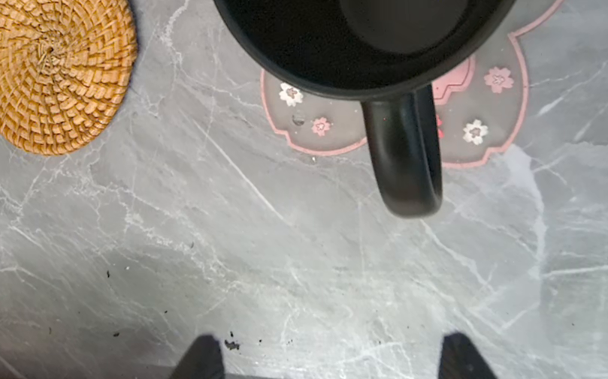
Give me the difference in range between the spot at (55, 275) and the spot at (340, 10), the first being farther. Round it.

9 cm.

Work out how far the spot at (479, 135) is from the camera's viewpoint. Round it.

21 cm.

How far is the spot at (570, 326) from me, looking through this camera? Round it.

22 cm.

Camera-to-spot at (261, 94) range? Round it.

24 cm.

